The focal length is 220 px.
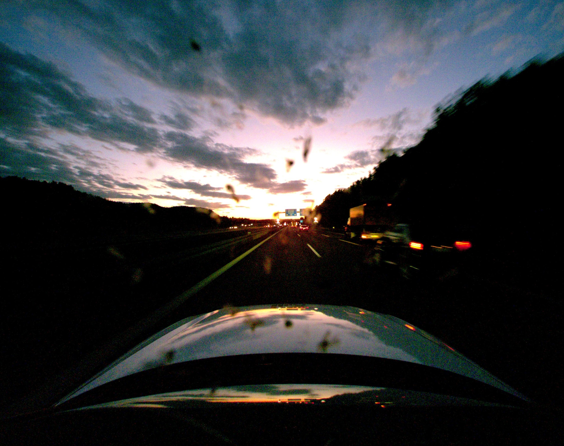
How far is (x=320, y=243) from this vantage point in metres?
16.7

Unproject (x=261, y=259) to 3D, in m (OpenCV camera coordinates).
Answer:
(-0.89, 1.56, 9.32)

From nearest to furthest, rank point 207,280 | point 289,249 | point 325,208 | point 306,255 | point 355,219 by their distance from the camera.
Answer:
point 207,280 → point 306,255 → point 289,249 → point 355,219 → point 325,208

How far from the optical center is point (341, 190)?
75.6m

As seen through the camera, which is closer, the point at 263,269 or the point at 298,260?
the point at 263,269

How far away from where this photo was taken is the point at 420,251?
198 inches

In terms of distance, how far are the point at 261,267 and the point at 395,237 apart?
4.42 meters

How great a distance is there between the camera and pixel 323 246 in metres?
14.2

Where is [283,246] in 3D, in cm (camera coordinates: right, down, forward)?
(12, 158, 1448)

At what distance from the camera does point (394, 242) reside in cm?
618

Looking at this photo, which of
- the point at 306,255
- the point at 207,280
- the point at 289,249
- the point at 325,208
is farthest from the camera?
the point at 325,208

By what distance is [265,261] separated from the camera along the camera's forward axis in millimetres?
8795

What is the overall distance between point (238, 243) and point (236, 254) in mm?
4759

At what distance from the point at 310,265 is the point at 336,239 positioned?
44.3 ft

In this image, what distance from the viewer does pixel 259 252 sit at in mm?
11523

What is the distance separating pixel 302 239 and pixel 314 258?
1237 centimetres

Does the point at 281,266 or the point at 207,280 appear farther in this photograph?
the point at 281,266

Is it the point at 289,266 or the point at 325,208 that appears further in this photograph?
the point at 325,208

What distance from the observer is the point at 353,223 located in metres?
18.6

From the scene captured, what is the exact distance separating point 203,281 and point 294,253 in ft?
19.2

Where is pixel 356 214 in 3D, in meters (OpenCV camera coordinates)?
(6.20, -0.73, 17.78)

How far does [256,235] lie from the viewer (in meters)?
23.8

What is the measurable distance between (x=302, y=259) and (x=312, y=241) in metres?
9.73
